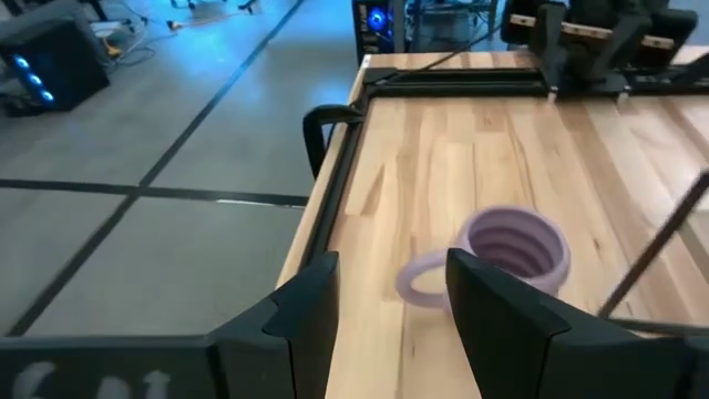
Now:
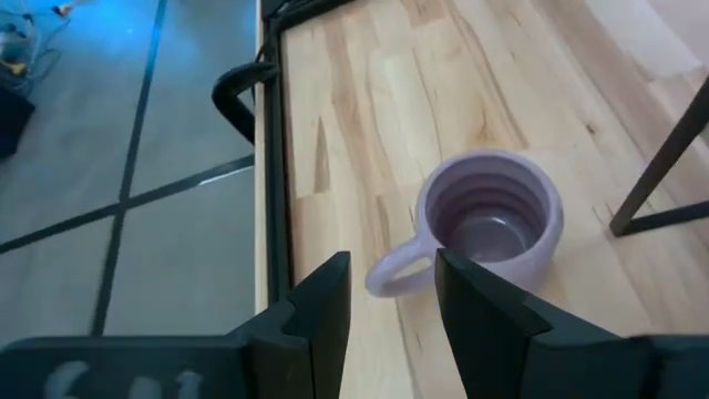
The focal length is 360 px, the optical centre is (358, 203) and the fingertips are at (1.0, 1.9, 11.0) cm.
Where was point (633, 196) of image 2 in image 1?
[617, 291]
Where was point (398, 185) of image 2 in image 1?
[431, 233]
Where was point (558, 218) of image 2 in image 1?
[565, 270]
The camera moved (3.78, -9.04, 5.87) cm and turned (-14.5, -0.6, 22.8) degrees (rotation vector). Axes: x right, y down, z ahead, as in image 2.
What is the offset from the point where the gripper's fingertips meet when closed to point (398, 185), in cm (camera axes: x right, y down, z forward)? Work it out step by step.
Same point in image 1: (431, 233)
Lens distortion: small
Corrected for the turn = (431, 233) rotated by (14.5, 0.6, -22.8) degrees = (424, 111)
Shift in y = 111 − 185 = -74 px
Pixels from centre = 111 − 203 = -92 px
Depth = (focal length × move down − pixels from centre × move ahead) ÷ shift = (360 × (-9.04) − (-92) × 5.87) ÷ (-74) = (-3254.4 − (-540.04)) ÷ (-74) = -2714.36 ÷ (-74) = 36.7 cm
Right of the camera = (x − centre x) × depth ÷ focal length = (398 − 358) × 36.7 ÷ 360 = 4.1 cm
Down from the camera = (y − centre y) × depth ÷ focal length = (185 − 203) × 36.7 ÷ 360 = -1.8 cm
From the fingertips = (right, down, depth) − fingertips = (4.1, -1.8, 36.7) − (1.0, 1.9, 11.0) = (3.1, -3.7, 25.7) cm
If I closed now, would that point be between the fingertips? no
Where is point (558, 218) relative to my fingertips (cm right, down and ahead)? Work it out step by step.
Same point in image 1: (565, 270)
Lens distortion: small
Corrected for the turn = (565, 270) rotated by (14.5, 0.6, -22.8) degrees = (565, 93)
Shift in y = 93 − 218 = -125 px
Pixels from centre = 93 − 203 = -110 px
Depth = (focal length × move down − pixels from centre × move ahead) ÷ shift = (360 × (-9.04) − (-110) × 5.87) ÷ (-125) = (-3254.4 − (-645.7)) ÷ (-125) = -2608.7 ÷ (-125) = 20.9 cm
Right of the camera = (x − centre x) × depth ÷ focal length = (558 − 358) × 20.9 ÷ 360 = 11.6 cm
Down from the camera = (y − centre y) × depth ÷ focal length = (218 − 203) × 20.9 ÷ 360 = 0.9 cm
From the fingertips = (right, down, depth) − fingertips = (11.6, 0.9, 20.9) − (1.0, 1.9, 11.0) = (10.6, -1.0, 9.9) cm
If I closed now, would that point be between the fingertips? no
